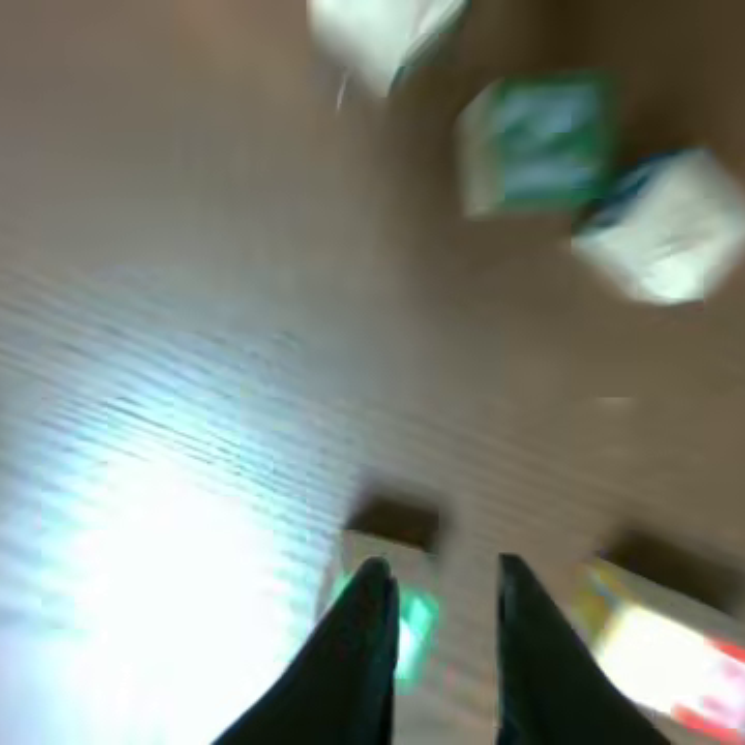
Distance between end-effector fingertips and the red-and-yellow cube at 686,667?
0.132 m.
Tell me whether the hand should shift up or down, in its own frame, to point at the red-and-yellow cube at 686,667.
Down.
